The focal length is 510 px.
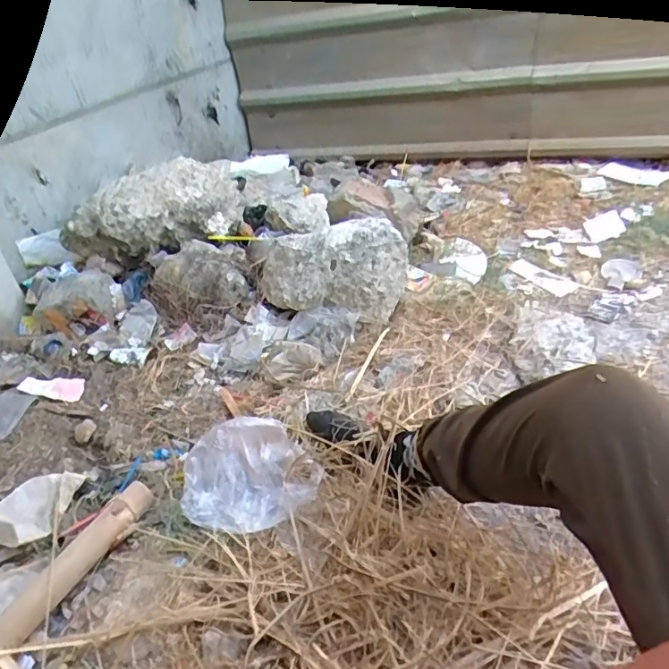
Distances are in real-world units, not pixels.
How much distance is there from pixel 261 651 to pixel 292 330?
0.66 m

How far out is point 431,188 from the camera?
177.0cm

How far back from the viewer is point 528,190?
5.655 feet

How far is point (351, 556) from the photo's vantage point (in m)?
0.72

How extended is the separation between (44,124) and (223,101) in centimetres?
74.8

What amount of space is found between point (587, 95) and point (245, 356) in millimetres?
1225

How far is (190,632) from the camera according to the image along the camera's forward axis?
668mm

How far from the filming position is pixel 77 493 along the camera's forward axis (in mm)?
855

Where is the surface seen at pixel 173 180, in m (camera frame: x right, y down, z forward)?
(-0.423, -0.407, 1.352)

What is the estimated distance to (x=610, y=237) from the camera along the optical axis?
55.95 inches

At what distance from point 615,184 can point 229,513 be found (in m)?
1.52

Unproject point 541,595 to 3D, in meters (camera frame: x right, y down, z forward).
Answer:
(0.261, 0.329, 0.648)

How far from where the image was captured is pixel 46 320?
50.50 inches

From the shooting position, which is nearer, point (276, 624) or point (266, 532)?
point (276, 624)

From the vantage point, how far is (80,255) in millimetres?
1388

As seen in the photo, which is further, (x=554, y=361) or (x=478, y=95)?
(x=478, y=95)

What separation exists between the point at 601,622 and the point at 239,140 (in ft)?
6.36

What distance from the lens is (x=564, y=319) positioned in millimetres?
1054

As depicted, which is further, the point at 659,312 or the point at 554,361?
the point at 659,312

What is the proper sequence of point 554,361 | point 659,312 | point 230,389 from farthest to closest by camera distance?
point 659,312, point 230,389, point 554,361

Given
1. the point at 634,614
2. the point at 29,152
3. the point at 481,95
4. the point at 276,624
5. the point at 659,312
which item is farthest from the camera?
the point at 481,95

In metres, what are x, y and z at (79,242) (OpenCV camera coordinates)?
(-0.664, -0.238, 1.333)

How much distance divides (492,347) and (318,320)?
0.38 metres
